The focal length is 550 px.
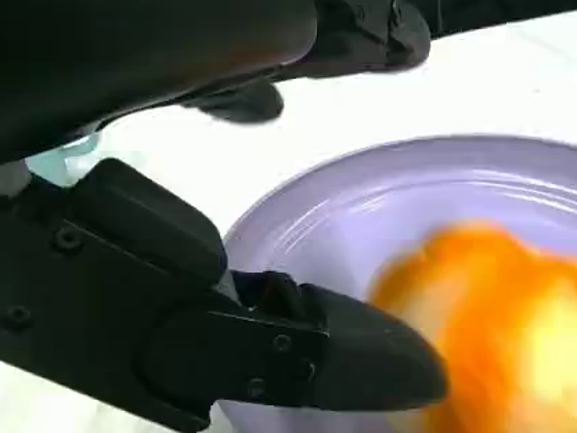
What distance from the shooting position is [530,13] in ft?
2.562

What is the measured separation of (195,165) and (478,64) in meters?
0.244

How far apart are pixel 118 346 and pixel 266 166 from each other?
26.2 cm

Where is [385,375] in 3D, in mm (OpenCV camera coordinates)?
(19, 32, 109)

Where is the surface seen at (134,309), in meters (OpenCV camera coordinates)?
(-0.025, 0.015, 0.091)

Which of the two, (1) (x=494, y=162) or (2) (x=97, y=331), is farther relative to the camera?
(1) (x=494, y=162)

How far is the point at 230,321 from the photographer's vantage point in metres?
0.098

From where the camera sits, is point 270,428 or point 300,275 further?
point 300,275

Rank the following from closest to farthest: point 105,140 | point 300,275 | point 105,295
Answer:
point 105,295
point 300,275
point 105,140

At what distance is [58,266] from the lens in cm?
8.6

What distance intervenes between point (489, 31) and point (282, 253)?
1.182 ft

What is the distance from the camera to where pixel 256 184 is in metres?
0.333

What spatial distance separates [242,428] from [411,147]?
0.549ft

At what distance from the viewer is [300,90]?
0.450 m

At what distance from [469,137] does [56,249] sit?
229 mm

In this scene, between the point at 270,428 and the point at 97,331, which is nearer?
the point at 97,331

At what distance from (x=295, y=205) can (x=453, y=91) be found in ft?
0.656

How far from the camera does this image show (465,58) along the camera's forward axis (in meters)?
0.445

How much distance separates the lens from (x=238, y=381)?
4.08 inches

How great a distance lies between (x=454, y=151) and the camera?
0.273m

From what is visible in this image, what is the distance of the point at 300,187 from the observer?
26.3 cm

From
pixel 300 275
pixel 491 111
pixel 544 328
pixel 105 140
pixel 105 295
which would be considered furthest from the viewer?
pixel 105 140

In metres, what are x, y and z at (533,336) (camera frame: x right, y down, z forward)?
(0.060, 0.030, 0.131)
